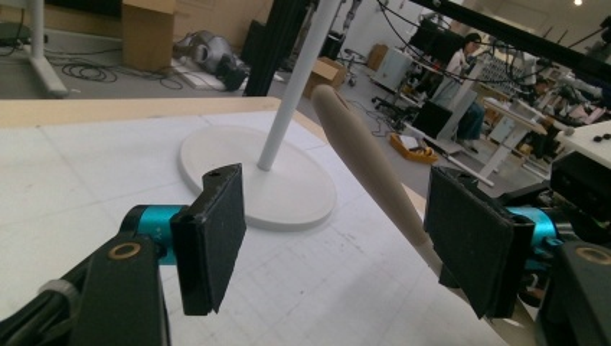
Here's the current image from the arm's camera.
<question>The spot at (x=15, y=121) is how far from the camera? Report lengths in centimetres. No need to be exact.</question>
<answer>31</answer>
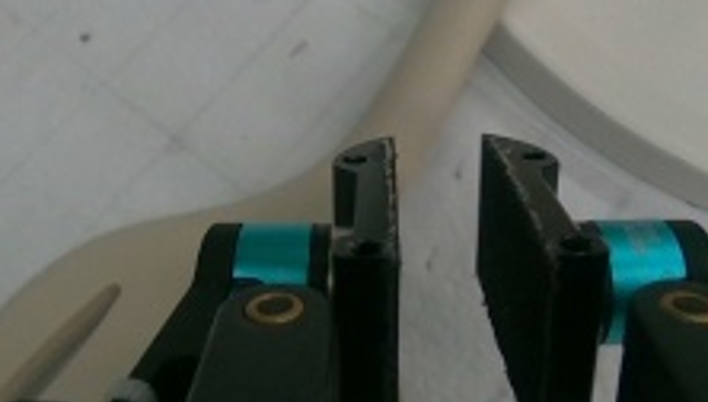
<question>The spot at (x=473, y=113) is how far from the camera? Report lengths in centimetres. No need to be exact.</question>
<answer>14</answer>
